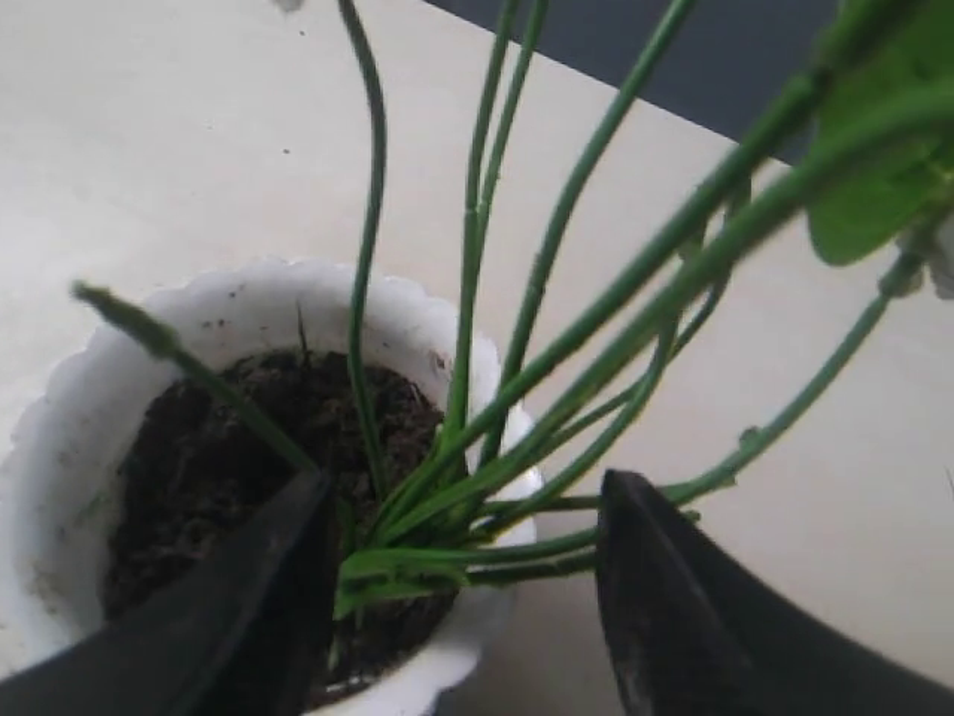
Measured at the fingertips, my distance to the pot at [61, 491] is 5 in.
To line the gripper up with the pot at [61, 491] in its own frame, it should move 4 in to the left and 1 in down.
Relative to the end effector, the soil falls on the left.
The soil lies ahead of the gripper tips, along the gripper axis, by 3 in.
